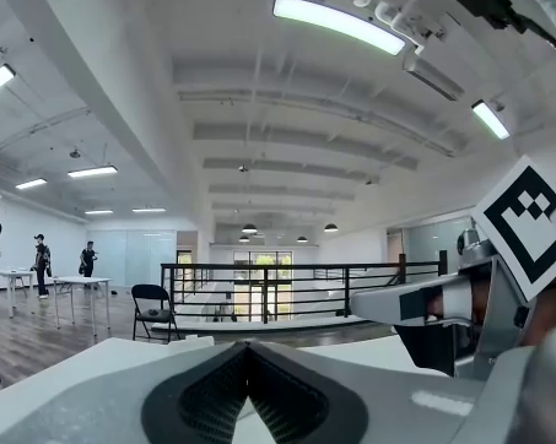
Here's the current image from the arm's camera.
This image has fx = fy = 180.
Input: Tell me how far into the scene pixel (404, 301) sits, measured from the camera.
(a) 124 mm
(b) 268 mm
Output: a
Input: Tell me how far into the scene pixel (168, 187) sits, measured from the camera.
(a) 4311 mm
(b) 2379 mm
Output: b
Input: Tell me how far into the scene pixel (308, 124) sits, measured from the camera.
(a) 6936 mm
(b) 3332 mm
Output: b
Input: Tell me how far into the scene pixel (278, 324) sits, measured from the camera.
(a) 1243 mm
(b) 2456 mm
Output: b
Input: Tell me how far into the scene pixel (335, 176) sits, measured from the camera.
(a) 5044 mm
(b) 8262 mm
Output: a
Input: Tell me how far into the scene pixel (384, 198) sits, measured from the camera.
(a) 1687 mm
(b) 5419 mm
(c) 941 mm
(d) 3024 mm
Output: b
